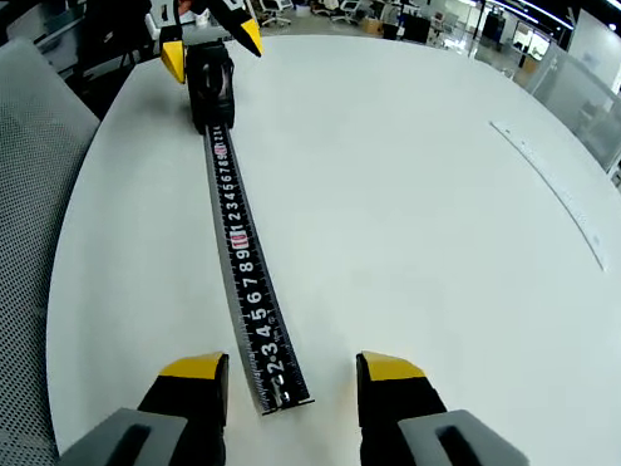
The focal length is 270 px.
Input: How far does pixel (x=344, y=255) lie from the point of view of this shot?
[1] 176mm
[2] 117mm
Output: 1
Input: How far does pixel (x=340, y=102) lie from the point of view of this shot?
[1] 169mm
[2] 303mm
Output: 2
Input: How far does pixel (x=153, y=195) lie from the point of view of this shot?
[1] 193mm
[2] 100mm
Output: 1
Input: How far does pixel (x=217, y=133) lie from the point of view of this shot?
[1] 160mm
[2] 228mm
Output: 2
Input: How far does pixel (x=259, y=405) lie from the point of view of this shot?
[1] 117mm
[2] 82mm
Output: 1
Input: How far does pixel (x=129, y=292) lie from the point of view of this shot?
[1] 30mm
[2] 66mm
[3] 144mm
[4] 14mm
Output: 3
